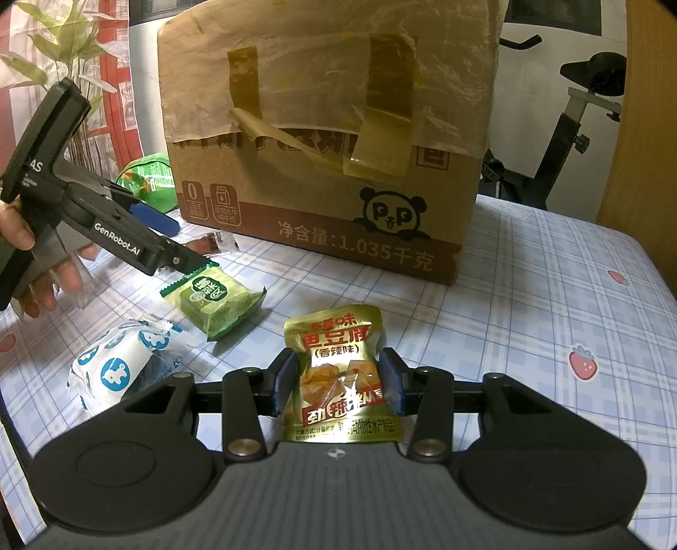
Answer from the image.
(1) Tell me the distance between the camera and the spot at (x=330, y=174). Give it in millimetres. Tell me briefly.
Solution: Its depth is about 216 mm.
(2) How far does the spot at (x=530, y=163) lie from the point of view of this shot in millimetres? Tell me briefly.
Solution: Roughly 1011 mm from the viewpoint.
(3) how far away is the spot at (x=469, y=312) from the camera in this shot
Give it in millimetres. Tell me briefly.
Solution: Depth: 205 mm.
(4) What's the spatial distance between the spot at (x=399, y=108) and the spot at (x=530, y=163) in millimetres? Tell me briefly.
Solution: The distance is about 1159 mm.
